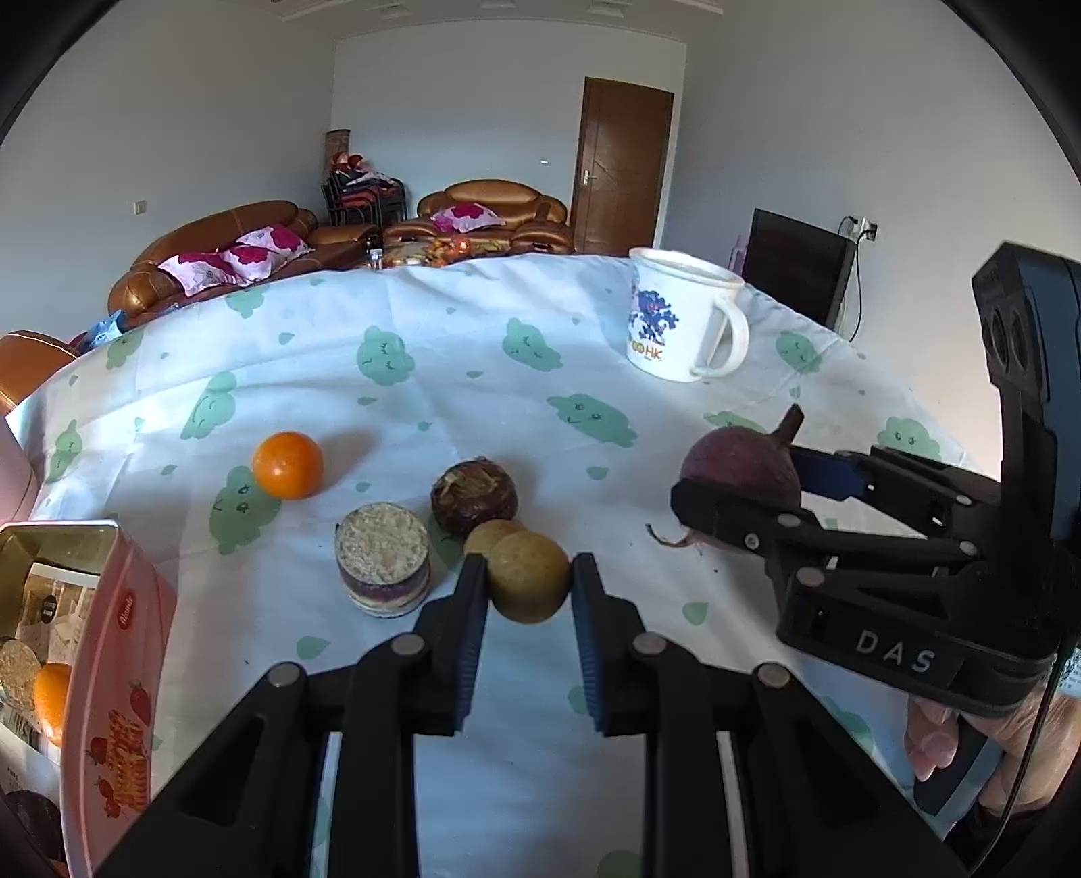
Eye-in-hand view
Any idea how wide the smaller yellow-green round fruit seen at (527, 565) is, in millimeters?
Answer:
Approx. 22 millimeters
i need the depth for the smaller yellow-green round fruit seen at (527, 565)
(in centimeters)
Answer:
Approx. 10.8 centimeters
